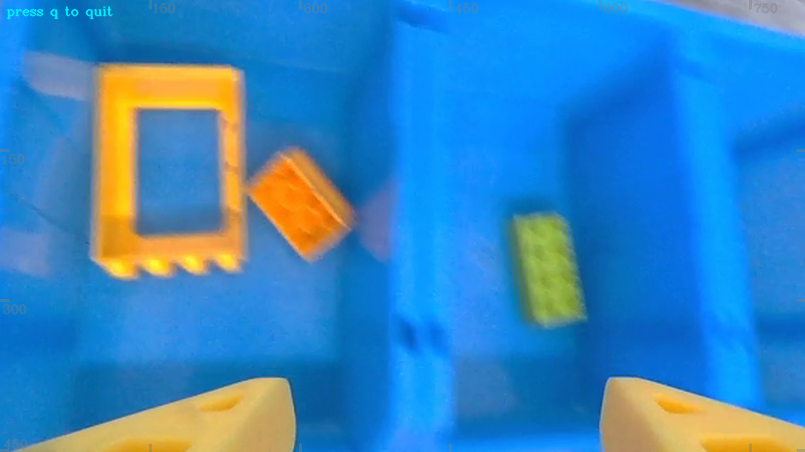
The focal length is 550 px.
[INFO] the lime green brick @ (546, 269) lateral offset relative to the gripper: 0.06 m to the right.
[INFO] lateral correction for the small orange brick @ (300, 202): 0.08 m to the left.
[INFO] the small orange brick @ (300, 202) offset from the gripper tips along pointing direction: 0.19 m.
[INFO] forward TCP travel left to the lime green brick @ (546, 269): 0.22 m.
